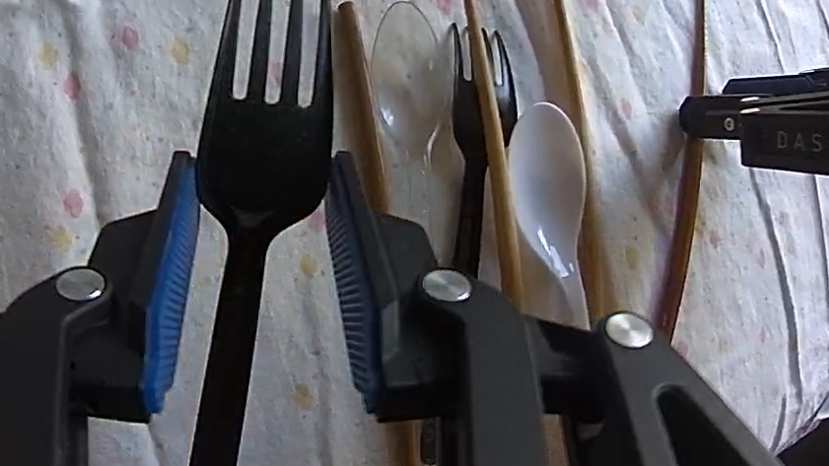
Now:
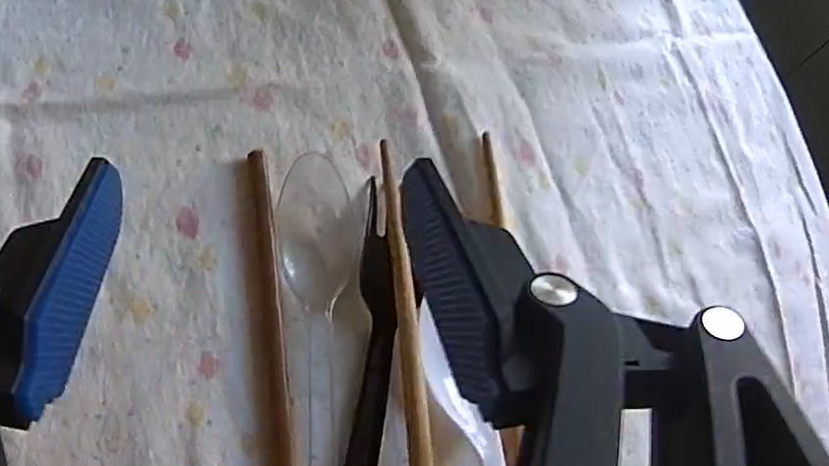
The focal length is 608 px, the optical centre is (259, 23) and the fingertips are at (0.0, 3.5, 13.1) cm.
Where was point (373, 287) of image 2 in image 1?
[464, 131]
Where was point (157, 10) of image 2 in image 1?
out of view
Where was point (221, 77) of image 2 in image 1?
out of view
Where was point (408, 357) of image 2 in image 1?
[500, 198]
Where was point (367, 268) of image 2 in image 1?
[457, 112]
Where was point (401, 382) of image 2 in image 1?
[494, 225]
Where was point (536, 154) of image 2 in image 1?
[599, 1]
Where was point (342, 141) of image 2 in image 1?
out of view
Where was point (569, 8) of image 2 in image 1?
out of view
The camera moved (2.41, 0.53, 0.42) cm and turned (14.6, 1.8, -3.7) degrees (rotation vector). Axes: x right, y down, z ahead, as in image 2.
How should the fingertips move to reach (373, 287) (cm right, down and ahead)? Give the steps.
In image 1: (464, 131)
Lens distortion: noticeable, but triangulation still works here
Without the rotation = (464, 131) rotated by (-14.6, -1.8, 3.7) degrees = (446, 314)
Disparity in x = 446 - 373 = 73 px
Pixels from centre = 446 - 259 = 187 px
Depth = (focal length * move right - pixels from centre * move ahead) / disparity = (608 * 2.41 - 187 * 0.42) / 73 = (1465.28 - 78.54) / 73 = 1386.74 / 73 = 19.0 cm
Right of the camera ≈ 3.8 cm
Down from the camera ≈ 9.0 cm
Offset = (right, down, depth) - fingertips = (3.8, 9.0, 19.0) - (0.0, 3.5, 13.1) = (3.8, 5.5, 5.9) cm
Would the fingertips close on that exact spot? no
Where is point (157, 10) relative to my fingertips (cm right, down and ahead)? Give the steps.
In image 1: out of view, so can't triangulate
Depth by eye ≈ 24.1 cm
Right of the camera = (x - centre x) * depth / focal length = (157 - 259) * 24.1 / 608 = -4.0 cm
Down from the camera = (y - centre y) * depth / focal length = (10 - 23) * 24.1 / 608 = -0.5 cm
Offset = (right, down, depth) - fingertips = (-4.0, -0.5, 24.1) - (0.0, 3.5, 13.1) = (-4.0, -4.0, 11.0) cm
Would the fingertips close on that exact spot? no
